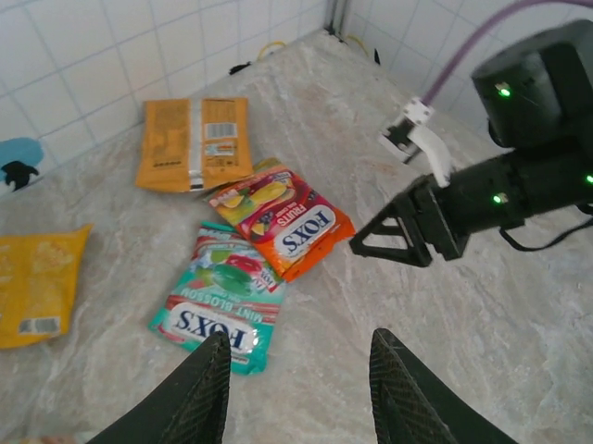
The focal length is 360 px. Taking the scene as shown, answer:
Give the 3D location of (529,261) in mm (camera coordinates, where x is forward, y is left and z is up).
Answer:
(501, -326, -52)

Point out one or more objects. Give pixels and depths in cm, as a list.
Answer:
- yellow packet (37, 282): 39.9 cm

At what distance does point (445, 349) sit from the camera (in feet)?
1.414

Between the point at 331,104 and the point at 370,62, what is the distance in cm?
14.8

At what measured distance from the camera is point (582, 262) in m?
0.508

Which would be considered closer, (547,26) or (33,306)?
(33,306)

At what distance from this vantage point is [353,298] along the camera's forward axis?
452mm

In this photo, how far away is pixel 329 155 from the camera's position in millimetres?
561

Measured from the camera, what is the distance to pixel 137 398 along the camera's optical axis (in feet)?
1.235

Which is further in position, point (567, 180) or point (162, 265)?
point (162, 265)

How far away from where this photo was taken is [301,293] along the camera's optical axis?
44.9 centimetres

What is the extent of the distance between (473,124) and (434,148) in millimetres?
445

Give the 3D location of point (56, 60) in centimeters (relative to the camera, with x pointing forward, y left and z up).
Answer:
(43.5, 28.9, 19.8)

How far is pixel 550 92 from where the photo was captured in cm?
22.5

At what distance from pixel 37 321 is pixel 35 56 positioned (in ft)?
0.986

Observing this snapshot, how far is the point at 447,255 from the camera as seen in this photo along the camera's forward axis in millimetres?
292

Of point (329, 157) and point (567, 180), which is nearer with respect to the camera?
point (567, 180)

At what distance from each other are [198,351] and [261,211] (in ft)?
1.247
